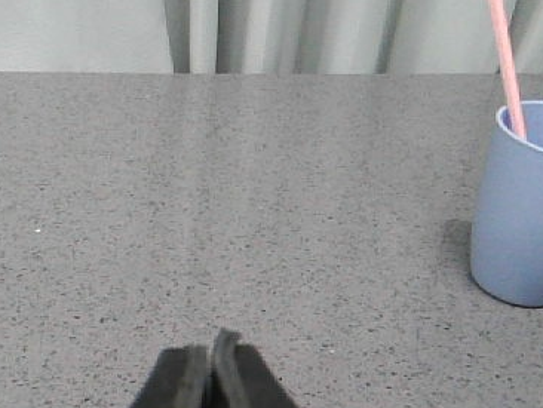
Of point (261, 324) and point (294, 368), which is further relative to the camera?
point (261, 324)

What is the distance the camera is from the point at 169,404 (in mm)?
95

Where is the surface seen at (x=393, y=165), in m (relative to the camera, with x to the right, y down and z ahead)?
(0.097, -0.031, 0.594)

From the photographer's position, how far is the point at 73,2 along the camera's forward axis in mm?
657

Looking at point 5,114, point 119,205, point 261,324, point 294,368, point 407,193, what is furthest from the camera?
point 5,114

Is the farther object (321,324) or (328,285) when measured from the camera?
(328,285)

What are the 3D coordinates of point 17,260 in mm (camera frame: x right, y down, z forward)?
(-154, 34, 430)

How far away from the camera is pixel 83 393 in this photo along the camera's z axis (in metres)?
0.34

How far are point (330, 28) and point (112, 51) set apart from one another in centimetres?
22.7

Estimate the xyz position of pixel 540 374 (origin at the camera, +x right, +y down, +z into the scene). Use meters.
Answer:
(0.142, 0.091, 0.400)

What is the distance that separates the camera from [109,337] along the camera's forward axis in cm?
38.2

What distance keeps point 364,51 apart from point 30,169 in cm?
38.8

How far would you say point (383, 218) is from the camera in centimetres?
52.0

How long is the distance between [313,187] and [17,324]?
0.25 meters

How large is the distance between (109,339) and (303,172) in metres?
0.24

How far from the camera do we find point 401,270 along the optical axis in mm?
467

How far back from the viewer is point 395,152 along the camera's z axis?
61.6 centimetres

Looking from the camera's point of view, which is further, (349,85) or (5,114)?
(349,85)

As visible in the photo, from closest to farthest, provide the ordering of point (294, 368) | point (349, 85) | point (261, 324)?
point (294, 368), point (261, 324), point (349, 85)

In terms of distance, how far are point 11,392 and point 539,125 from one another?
33.2 centimetres

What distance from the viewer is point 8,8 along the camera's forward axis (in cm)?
65.4

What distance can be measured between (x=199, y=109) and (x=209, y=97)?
0.097 feet

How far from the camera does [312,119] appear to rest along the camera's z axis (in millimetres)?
653
